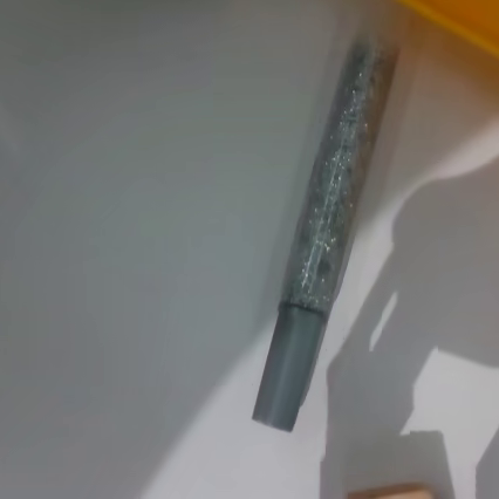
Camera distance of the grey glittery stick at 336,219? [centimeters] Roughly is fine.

20 cm

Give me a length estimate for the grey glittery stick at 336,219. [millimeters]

114 mm

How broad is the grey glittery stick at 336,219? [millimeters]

15 mm

